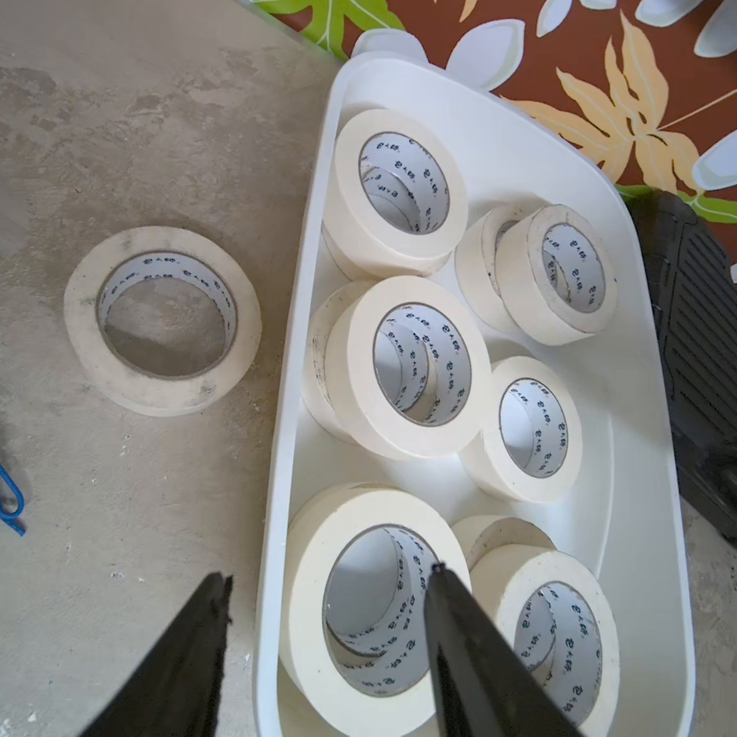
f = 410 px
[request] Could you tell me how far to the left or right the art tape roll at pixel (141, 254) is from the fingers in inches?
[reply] 4.8 inches to the left
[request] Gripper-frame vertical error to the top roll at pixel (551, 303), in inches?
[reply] 1.1 inches down
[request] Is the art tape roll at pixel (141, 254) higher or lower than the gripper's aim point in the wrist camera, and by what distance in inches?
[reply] 1.1 inches up
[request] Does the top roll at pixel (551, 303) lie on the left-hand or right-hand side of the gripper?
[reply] Right
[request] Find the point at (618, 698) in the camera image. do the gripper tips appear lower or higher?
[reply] Higher
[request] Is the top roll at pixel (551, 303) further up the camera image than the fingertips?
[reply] Yes
